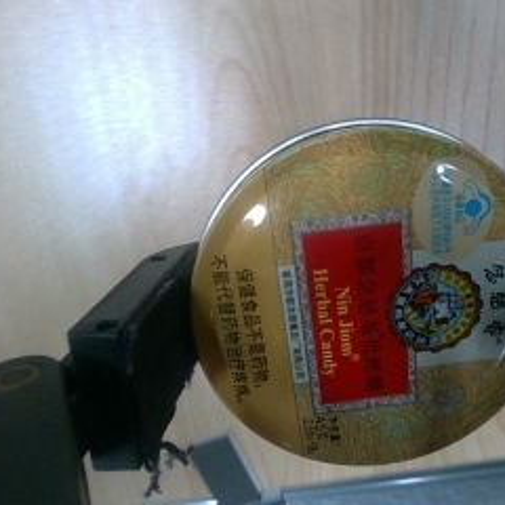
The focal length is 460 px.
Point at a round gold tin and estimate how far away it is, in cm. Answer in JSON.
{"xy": [373, 274], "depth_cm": 8.1}
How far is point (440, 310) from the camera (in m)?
0.084
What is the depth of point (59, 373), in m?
0.065
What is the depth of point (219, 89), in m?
0.158
